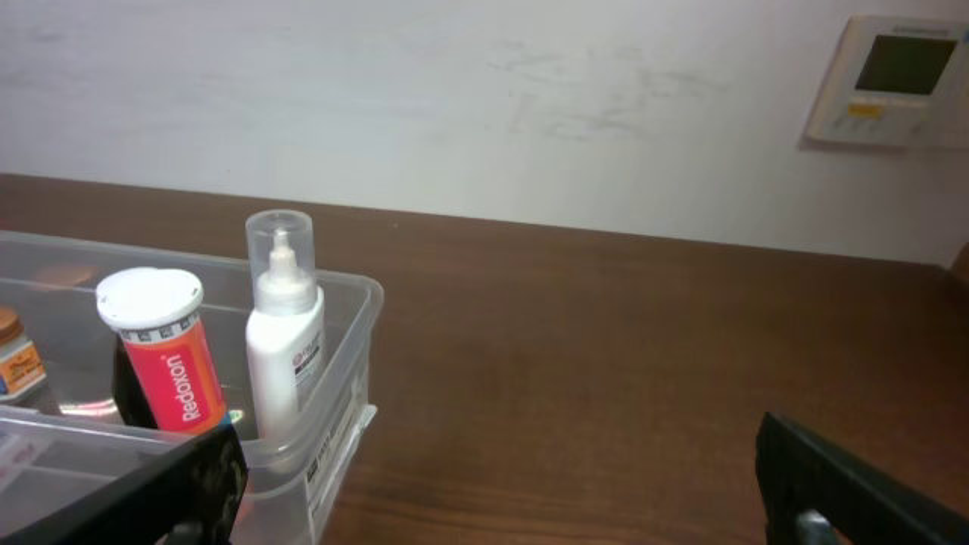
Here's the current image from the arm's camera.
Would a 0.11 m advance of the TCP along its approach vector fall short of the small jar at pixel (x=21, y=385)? Yes.
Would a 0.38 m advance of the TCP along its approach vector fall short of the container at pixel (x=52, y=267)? No.
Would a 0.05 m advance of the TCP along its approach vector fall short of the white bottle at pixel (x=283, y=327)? Yes.
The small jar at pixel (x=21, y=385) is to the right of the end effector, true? No.
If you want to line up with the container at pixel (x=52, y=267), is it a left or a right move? Left.
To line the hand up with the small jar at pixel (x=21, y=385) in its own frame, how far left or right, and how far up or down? Left by 0.287 m and down by 0.120 m.
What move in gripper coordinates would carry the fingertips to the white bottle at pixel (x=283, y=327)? Left by 0.096 m, down by 0.053 m and forward by 0.133 m.
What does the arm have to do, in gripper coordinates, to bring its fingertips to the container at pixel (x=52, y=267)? Left by 0.262 m, down by 0.050 m and forward by 0.196 m.
